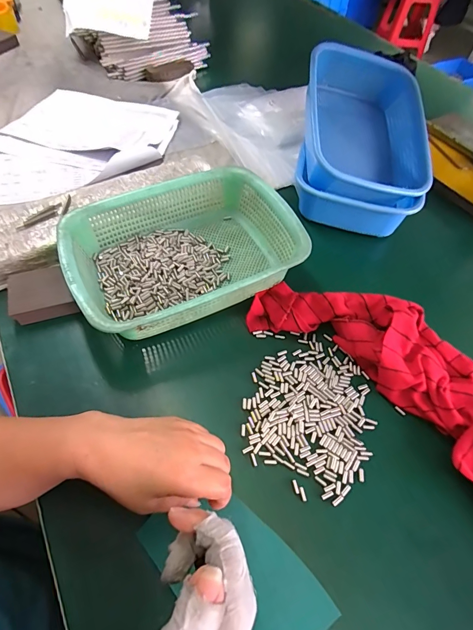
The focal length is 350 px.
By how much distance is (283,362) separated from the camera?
449 mm

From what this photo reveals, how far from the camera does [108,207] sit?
490 mm

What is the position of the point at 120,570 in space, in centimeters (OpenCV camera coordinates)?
(-10.3, 22.8, 31.4)

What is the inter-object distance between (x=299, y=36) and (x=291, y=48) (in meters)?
0.04

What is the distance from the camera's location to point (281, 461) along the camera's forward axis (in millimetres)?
381

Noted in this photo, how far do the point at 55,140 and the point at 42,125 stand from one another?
0.205 ft

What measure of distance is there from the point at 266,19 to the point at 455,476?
159.8cm

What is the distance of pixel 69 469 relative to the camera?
0.29 metres

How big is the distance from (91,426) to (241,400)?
0.17m

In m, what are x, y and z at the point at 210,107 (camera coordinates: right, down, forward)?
(-0.059, -0.477, 0.809)

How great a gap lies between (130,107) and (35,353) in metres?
0.59

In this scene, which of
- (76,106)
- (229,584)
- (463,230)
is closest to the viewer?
(229,584)

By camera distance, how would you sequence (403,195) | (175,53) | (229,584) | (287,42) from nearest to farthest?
1. (229,584)
2. (403,195)
3. (175,53)
4. (287,42)

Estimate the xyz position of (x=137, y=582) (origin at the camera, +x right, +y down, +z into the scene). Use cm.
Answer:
(-8.6, 23.3, 30.8)

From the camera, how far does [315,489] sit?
36.8 cm

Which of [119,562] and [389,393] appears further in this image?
[389,393]

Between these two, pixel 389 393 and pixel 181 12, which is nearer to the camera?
pixel 389 393

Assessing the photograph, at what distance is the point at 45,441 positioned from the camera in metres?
0.31

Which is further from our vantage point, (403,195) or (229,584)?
(403,195)

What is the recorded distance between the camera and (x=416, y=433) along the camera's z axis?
408 millimetres

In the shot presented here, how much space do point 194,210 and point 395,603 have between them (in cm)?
53.4

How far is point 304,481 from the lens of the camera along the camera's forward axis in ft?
1.22

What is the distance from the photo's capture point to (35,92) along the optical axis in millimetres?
766
